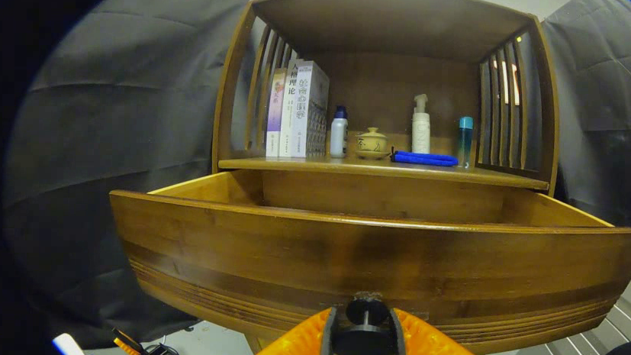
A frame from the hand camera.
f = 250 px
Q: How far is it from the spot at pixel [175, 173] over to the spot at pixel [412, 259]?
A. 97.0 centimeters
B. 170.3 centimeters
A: A.
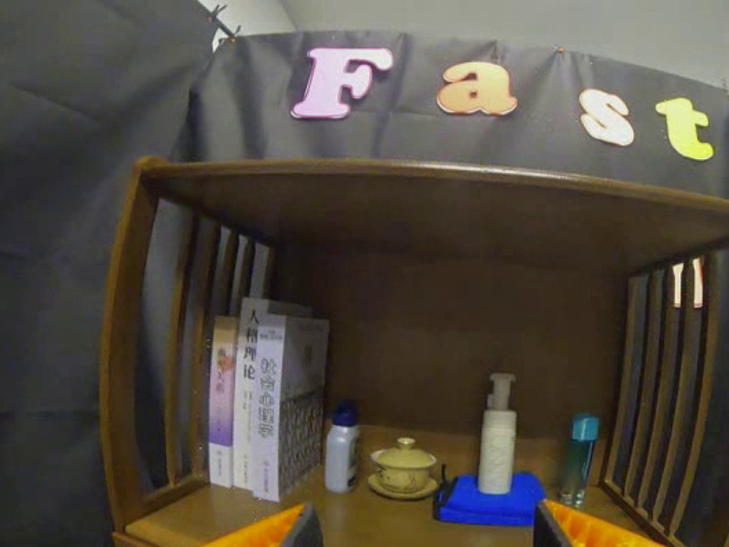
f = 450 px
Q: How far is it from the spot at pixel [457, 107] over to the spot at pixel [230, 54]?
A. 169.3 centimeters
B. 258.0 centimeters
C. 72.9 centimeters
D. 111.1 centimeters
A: C.
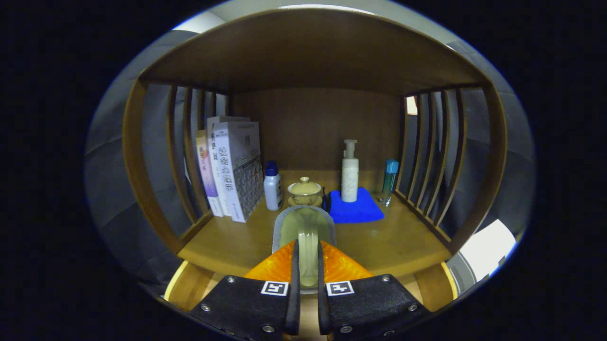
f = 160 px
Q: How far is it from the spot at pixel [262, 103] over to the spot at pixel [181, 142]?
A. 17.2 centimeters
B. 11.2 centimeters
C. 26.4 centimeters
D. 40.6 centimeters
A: C.
